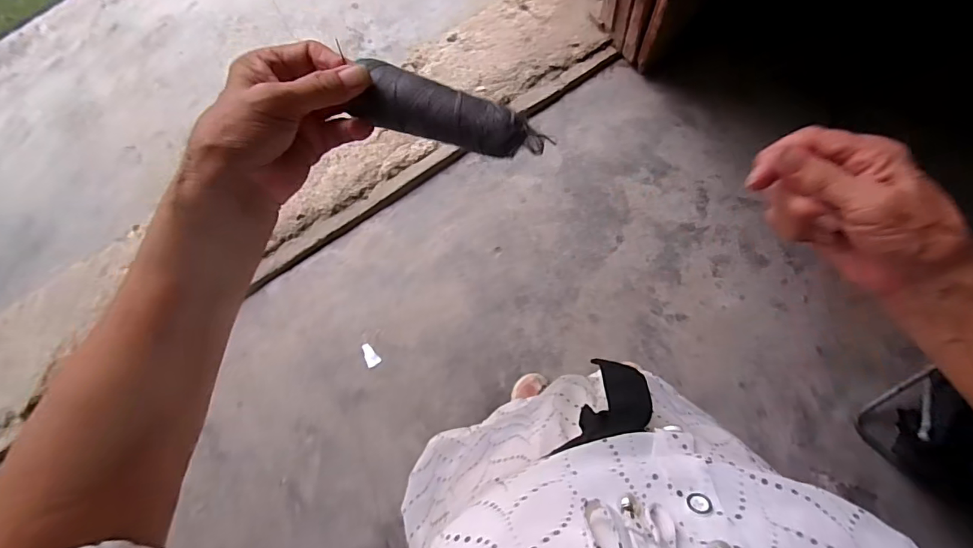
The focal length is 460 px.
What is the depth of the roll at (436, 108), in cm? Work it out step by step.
Edge pixels: (366, 89), (542, 153)
Real span ~ 12.1 cm
Span in the image = sqrt((542 - 366)**2 + (153 - 89)**2) = 187 px
Distance from the camera = focal length * real span / span in the image = 460 * 12.1 / 187 = 29.8 cm
